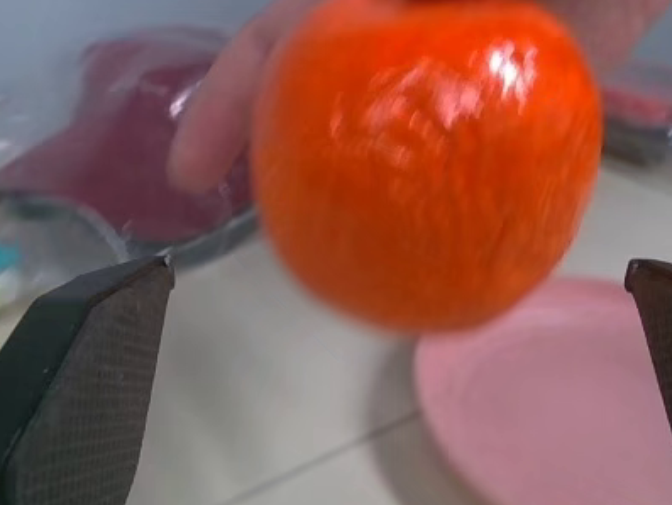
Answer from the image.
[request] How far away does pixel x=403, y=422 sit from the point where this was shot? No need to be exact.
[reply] It's 29 cm away.
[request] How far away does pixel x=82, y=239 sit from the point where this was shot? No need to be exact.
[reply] It's 36 cm away.
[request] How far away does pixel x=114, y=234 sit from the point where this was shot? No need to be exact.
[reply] It's 36 cm away.
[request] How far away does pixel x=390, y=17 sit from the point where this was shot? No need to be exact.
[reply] It's 10 cm away.
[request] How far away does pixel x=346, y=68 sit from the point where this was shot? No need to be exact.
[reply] It's 10 cm away.
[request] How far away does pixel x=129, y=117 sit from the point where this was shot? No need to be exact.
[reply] It's 40 cm away.
